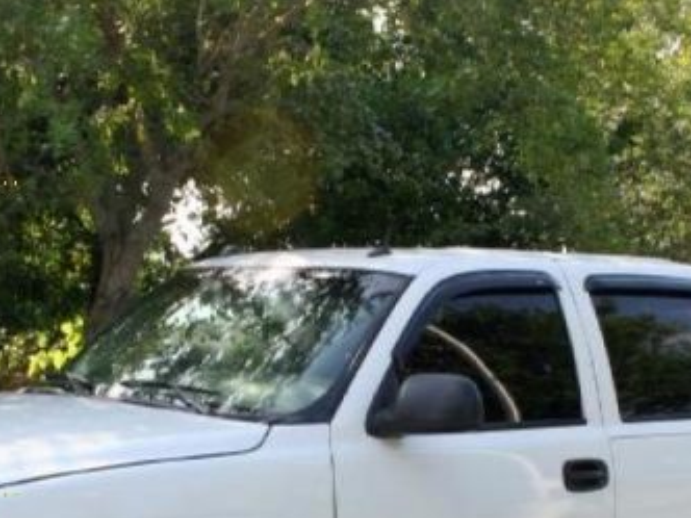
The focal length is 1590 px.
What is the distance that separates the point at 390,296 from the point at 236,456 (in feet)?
3.21

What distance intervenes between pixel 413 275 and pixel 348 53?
3894 mm

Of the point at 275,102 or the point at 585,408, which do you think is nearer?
the point at 585,408

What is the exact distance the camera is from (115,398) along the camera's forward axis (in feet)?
18.5

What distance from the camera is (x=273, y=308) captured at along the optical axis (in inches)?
227

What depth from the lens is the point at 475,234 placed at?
1144cm

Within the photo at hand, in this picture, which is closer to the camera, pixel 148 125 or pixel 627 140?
pixel 148 125

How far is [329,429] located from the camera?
507cm

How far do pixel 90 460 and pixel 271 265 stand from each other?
1.63 m

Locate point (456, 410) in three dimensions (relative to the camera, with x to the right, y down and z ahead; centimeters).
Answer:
(36, 49, 509)

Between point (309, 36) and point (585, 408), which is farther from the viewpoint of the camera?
point (309, 36)

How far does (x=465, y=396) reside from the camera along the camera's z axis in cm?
512

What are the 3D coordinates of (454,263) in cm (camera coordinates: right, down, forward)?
(40, 2, 579)

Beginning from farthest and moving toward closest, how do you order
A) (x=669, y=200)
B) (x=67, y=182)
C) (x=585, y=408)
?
(x=669, y=200) > (x=67, y=182) > (x=585, y=408)

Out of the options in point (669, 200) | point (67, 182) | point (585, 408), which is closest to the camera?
point (585, 408)

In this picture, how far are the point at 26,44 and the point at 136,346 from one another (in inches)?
103

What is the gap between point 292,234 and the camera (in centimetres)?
1152

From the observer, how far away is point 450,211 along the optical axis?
11.6 m

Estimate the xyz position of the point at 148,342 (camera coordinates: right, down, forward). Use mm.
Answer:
(-736, 313, 5986)

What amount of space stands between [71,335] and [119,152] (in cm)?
364

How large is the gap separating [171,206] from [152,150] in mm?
1004

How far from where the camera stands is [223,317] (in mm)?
5880

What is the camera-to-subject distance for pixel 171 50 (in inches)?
372
